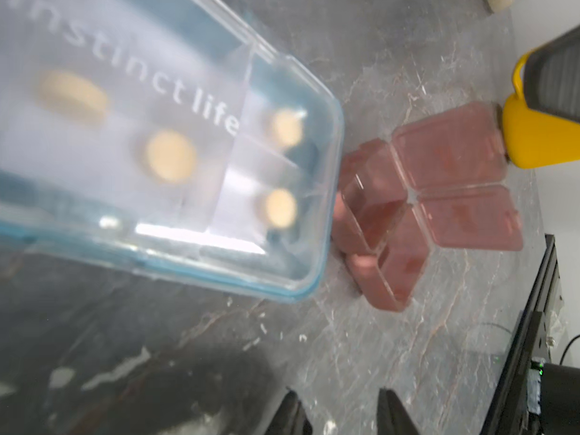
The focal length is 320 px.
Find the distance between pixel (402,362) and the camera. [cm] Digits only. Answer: 15.4
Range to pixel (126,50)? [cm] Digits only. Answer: 8.0
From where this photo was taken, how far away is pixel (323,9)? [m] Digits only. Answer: 0.139
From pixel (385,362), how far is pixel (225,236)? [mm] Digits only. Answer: 101
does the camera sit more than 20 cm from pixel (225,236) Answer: no
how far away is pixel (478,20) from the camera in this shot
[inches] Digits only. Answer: 11.5
